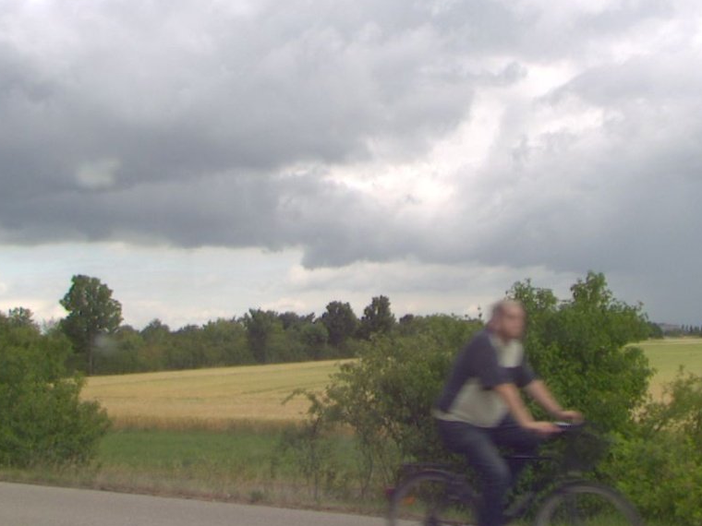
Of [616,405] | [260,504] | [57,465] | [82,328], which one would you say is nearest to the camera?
[616,405]

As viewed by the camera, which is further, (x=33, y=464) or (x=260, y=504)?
(x=33, y=464)

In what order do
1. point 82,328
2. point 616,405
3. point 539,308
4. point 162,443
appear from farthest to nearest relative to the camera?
1. point 82,328
2. point 162,443
3. point 539,308
4. point 616,405

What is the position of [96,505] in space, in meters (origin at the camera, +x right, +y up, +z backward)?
(-2.66, -2.43, -9.16)

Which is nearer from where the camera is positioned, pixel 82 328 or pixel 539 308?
pixel 539 308

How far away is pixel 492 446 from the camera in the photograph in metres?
6.15

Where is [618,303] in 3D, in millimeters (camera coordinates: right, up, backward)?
(2709, -414, -9341)

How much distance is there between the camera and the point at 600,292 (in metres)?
9.78

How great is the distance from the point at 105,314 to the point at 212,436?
56984mm

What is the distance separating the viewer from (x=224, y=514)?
8.64 m

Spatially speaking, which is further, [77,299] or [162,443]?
[77,299]

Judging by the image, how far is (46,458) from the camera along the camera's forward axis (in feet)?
41.7

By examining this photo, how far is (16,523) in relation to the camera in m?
8.16

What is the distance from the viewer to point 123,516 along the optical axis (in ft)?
27.9

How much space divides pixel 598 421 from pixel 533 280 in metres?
1.62

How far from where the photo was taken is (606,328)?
9.33 m

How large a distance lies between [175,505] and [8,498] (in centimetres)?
201

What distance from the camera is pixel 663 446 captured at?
9.15m

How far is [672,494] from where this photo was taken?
8234 mm

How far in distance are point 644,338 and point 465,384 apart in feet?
14.7

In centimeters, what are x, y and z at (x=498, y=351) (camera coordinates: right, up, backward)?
(101, -59, -622)

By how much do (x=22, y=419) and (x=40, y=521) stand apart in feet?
17.3

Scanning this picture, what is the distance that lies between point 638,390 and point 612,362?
0.38m
